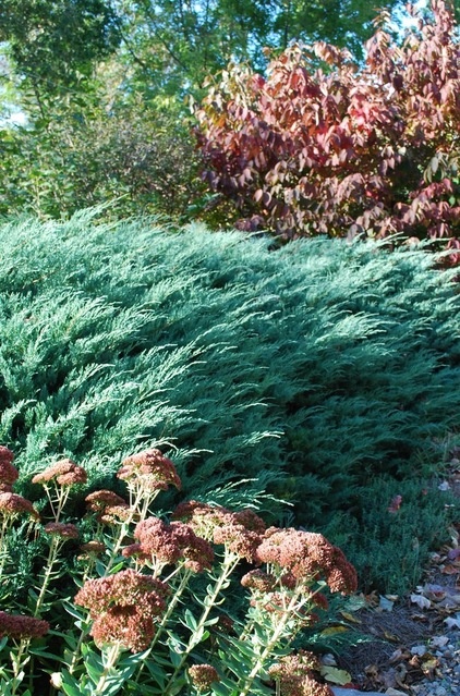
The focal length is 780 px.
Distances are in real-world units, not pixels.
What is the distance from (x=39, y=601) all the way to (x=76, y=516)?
685mm

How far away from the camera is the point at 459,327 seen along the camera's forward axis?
20.9 ft

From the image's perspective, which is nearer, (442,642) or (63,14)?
(442,642)

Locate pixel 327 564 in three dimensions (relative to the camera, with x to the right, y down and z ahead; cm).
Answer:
(25, 56, 203)

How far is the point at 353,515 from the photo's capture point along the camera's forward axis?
4.54m

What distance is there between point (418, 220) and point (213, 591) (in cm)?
615

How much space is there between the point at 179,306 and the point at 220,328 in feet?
1.07

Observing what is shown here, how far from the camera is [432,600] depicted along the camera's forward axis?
3762mm

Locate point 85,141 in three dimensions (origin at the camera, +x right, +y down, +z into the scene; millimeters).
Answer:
(-1534, -2200, 8328)

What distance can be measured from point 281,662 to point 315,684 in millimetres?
248

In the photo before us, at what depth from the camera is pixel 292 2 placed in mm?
21406

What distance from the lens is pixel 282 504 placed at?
393 cm

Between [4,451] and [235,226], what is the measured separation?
20.1ft

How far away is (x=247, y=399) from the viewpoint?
13.6 feet

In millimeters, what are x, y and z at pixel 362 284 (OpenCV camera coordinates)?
(1007, -481, 5961)

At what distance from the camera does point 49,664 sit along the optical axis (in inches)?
101

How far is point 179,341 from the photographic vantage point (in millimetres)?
4102

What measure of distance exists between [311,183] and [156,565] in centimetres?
652

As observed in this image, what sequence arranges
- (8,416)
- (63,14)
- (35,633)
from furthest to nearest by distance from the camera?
(63,14)
(8,416)
(35,633)

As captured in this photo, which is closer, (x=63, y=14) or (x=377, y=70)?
(x=377, y=70)

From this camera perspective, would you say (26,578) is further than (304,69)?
No

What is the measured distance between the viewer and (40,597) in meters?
2.37

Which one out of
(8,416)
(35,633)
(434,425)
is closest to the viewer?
(35,633)
